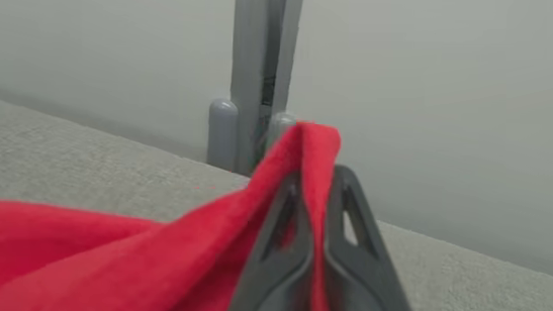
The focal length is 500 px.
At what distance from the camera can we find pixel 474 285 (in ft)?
0.901

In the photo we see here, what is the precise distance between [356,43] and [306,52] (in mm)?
59

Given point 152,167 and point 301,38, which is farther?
point 301,38

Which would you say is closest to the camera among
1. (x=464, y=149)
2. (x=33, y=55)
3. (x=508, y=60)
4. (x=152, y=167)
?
(x=152, y=167)

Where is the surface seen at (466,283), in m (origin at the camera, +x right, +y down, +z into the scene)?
(0.106, 0.072, 0.275)

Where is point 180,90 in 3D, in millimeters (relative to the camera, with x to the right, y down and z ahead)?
(-121, -83, 636)

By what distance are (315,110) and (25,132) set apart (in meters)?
0.330

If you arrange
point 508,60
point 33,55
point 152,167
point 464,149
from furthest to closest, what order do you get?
1. point 33,55
2. point 464,149
3. point 508,60
4. point 152,167

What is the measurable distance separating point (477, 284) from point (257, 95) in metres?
0.380

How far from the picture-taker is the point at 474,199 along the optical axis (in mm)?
571

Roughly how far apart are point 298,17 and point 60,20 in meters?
0.320

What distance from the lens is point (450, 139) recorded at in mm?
539

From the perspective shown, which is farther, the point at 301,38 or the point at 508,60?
the point at 301,38

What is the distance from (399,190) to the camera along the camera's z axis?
609 millimetres

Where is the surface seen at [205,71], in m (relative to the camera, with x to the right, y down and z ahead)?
(-0.085, -0.102, 0.604)

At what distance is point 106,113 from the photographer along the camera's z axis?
70.9cm

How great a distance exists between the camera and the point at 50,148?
0.323 metres

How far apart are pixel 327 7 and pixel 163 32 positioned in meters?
0.204

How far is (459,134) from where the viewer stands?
0.530 m

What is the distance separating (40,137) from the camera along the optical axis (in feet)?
1.087

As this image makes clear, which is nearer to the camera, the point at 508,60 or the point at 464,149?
the point at 508,60

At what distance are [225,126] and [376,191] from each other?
20.5 centimetres

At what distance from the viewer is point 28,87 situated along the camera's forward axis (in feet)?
2.423
